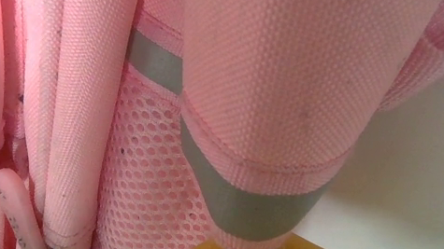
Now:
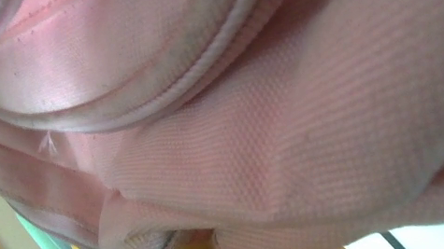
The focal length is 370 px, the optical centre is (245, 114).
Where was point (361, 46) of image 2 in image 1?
out of view
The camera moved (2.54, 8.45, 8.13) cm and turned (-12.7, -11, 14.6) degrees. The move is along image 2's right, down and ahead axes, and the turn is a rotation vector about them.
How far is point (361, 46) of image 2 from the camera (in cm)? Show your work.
In image 1: out of view, so can't triangulate
Depth by eye ≈ 4.8 cm
